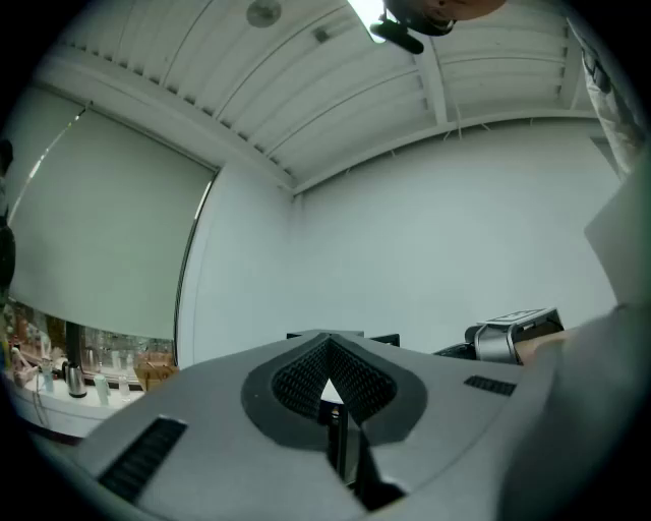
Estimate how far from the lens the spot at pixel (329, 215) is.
approx. 1.69 m

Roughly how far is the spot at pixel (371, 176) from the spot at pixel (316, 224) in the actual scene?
approx. 0.82 m

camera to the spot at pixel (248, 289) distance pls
approx. 1.32 m

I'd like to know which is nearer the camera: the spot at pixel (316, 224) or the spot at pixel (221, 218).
the spot at pixel (221, 218)

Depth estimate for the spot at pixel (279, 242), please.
approx. 1.74 m

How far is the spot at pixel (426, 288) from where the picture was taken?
approx. 1.02 m

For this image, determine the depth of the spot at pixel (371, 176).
approx. 1.54 m

